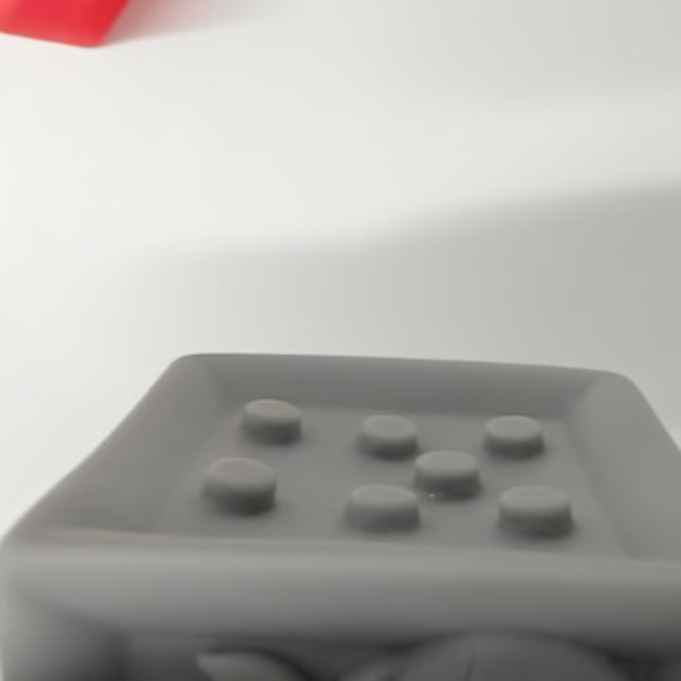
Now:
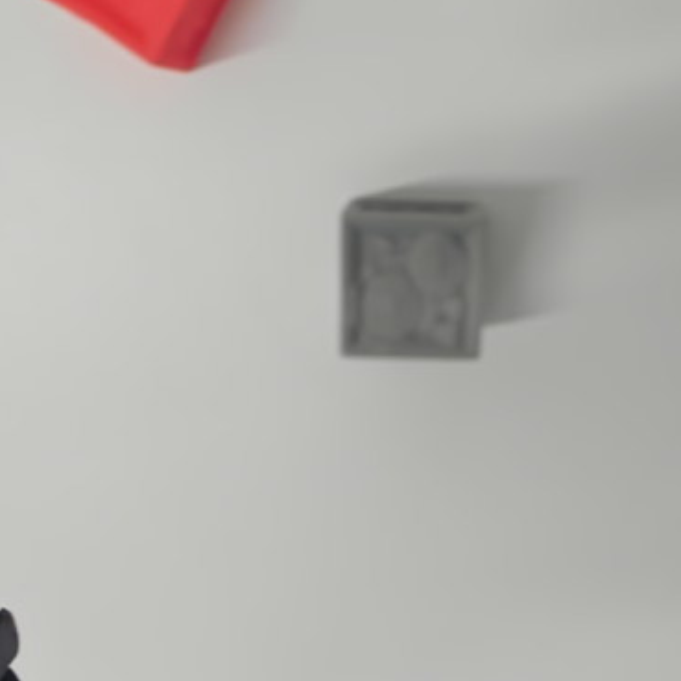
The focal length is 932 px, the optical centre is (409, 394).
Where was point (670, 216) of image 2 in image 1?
out of view
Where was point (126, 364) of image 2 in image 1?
out of view
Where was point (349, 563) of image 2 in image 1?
out of view
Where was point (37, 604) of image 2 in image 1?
out of view
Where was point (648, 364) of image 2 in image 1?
out of view
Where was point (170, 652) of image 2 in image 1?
out of view
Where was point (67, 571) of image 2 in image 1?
out of view
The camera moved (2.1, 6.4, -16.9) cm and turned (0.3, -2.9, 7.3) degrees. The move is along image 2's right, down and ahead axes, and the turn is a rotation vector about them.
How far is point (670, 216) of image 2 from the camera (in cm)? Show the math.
Same point in image 1: out of view, so can't triangulate
Depth ≈ 38.9 cm
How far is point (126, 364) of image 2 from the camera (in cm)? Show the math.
Same point in image 1: out of view, so can't triangulate
Depth ≈ 40.9 cm
